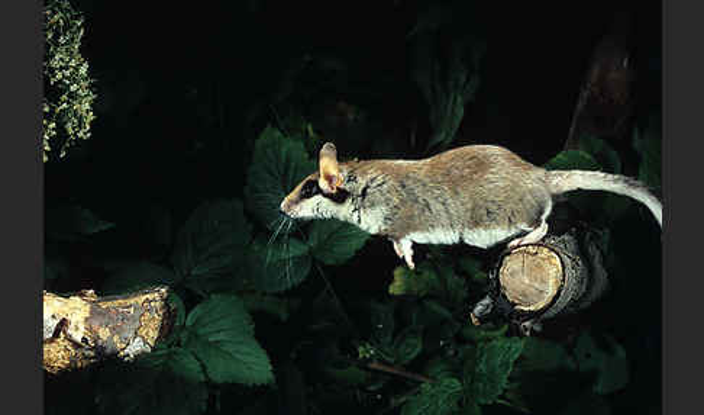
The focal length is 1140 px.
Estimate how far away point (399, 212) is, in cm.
56.6
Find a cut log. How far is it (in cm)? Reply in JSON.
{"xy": [543, 280], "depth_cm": 54.3}
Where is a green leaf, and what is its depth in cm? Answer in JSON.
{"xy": [274, 174], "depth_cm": 58.7}
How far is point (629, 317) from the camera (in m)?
0.588
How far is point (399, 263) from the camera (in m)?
0.593
